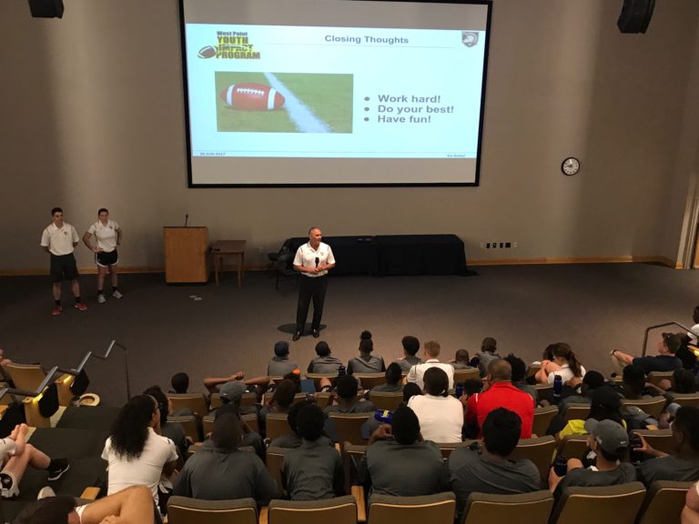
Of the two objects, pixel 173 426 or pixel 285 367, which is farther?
pixel 285 367

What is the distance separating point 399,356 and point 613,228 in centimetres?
653

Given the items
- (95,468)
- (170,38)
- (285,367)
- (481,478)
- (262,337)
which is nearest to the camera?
(481,478)

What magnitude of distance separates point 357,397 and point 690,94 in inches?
399

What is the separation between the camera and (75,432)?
4859mm

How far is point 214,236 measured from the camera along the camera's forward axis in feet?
37.2

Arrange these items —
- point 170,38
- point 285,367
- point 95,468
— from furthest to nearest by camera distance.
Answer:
1. point 170,38
2. point 285,367
3. point 95,468

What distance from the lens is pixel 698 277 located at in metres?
11.3

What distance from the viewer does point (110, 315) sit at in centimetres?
917

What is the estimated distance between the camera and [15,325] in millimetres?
8703

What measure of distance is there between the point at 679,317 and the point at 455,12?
20.4 feet

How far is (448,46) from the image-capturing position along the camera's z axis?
11031 mm

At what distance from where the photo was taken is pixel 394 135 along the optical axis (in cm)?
1127

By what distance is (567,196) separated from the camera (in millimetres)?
12031

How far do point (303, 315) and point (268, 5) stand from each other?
5.48m

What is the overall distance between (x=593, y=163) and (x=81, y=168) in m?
9.36

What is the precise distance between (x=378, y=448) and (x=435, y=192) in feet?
28.0

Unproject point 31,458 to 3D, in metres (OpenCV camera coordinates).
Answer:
(-2.06, 1.27, 4.05)

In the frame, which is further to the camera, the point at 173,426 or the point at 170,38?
the point at 170,38

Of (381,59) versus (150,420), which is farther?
(381,59)

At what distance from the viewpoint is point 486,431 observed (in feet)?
11.3

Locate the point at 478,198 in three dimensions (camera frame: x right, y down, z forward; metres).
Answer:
(2.44, -1.20, 11.84)

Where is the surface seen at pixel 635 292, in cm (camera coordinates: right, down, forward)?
(481, 51, 1050)
